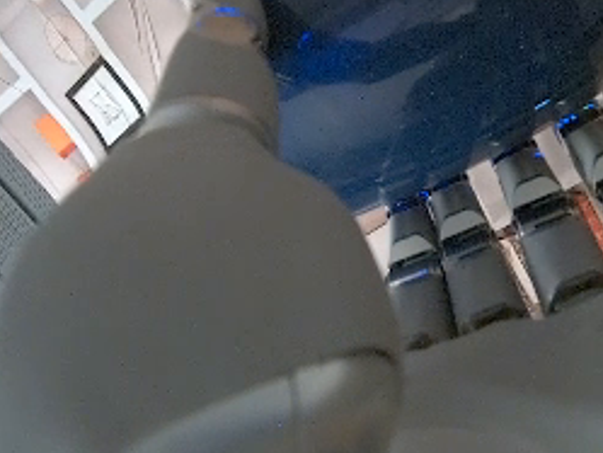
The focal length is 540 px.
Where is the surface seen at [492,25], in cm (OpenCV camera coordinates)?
(4.0, -3.9, 10.6)

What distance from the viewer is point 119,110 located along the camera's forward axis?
889 millimetres

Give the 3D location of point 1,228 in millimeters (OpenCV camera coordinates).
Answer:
(-875, -1, 1791)

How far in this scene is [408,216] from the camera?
0.129 metres

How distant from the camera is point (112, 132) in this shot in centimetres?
91.1

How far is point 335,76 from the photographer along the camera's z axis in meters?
0.114

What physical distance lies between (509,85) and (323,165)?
0.045m

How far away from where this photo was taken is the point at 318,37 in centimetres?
11.2

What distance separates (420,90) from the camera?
11.2 centimetres

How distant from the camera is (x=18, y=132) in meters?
0.964

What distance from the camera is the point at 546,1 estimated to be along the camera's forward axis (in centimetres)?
10.3

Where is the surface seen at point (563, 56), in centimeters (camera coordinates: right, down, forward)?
(5.7, -3.4, 10.7)

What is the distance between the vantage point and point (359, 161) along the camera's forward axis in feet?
0.397

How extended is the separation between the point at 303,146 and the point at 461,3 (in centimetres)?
4.4
